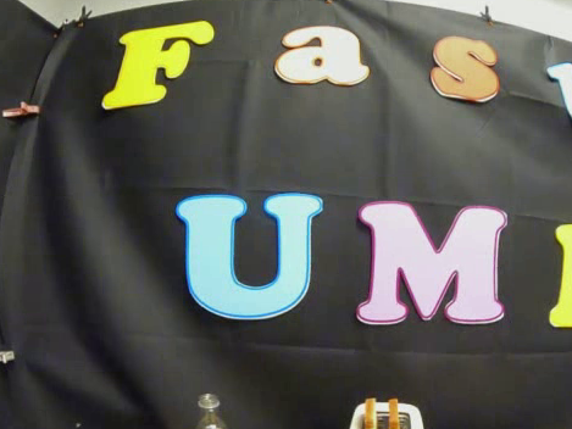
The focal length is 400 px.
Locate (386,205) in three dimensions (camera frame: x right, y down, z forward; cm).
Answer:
(23.3, -2.9, 89.6)

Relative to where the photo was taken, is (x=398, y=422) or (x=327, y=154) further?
(x=327, y=154)

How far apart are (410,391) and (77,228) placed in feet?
3.144

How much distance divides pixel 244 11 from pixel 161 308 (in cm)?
104.4

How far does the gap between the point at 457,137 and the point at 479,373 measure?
0.682 m

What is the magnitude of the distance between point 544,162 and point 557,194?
0.107 metres

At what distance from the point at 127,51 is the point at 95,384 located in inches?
43.00

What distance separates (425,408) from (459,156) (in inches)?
28.19

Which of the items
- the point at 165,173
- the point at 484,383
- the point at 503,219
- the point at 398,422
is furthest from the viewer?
the point at 165,173

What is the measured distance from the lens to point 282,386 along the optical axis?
0.806 metres

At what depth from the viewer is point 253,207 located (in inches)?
36.50

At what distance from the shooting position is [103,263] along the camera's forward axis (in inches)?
35.85

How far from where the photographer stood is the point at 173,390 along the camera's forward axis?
82.3 centimetres

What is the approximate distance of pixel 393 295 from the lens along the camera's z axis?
838mm

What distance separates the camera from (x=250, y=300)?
0.867 metres

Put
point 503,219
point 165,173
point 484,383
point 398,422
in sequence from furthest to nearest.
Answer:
point 165,173, point 503,219, point 484,383, point 398,422

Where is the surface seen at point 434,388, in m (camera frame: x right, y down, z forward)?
(0.345, 0.447, 0.767)

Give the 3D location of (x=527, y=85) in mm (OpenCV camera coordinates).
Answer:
(706, -494, 973)

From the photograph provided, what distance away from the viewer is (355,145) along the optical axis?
0.949m

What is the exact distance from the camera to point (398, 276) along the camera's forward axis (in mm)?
849

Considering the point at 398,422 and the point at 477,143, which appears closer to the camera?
the point at 398,422

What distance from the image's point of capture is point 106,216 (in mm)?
944

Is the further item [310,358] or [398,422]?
[310,358]
